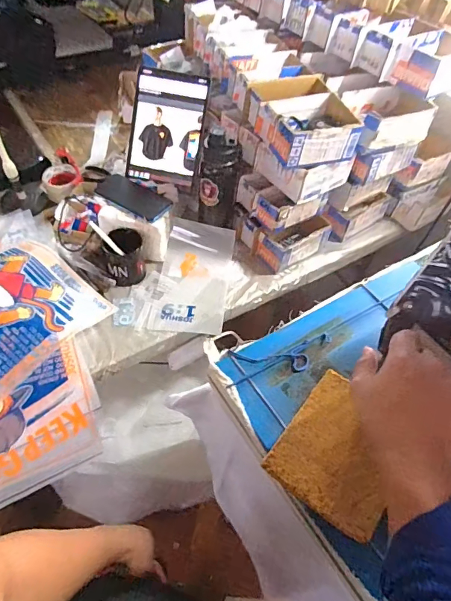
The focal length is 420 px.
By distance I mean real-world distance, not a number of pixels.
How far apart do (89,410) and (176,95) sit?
0.700 m

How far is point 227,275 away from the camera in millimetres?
964

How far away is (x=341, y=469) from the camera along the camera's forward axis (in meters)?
0.507

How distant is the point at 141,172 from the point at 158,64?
0.320m

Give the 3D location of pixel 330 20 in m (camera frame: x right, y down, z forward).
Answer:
(0.236, -0.627, 0.941)

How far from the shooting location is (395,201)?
3.545ft

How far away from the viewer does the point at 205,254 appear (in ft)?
3.275

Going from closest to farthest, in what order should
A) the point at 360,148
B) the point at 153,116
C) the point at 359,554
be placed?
the point at 359,554
the point at 360,148
the point at 153,116

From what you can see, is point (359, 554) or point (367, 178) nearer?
point (359, 554)

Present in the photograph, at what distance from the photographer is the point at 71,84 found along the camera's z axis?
161.4cm

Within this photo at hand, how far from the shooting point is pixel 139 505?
1086 millimetres

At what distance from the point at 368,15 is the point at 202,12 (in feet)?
1.381

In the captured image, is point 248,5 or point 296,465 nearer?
point 296,465

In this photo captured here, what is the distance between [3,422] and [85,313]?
0.235 m

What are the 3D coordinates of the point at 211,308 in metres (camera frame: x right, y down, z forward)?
(-0.030, 0.017, 0.914)

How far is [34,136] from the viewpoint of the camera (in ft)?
4.380

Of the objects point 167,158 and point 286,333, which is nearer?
point 286,333

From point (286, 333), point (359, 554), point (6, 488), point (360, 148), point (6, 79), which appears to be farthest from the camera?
point (6, 79)

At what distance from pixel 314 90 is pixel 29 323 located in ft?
2.424

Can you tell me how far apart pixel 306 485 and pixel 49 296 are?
59.2cm

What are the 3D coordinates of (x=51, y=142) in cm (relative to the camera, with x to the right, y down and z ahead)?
(-55.0, -50.1, 133.9)

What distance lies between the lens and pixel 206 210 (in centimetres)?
93.5

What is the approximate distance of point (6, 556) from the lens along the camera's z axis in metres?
0.365
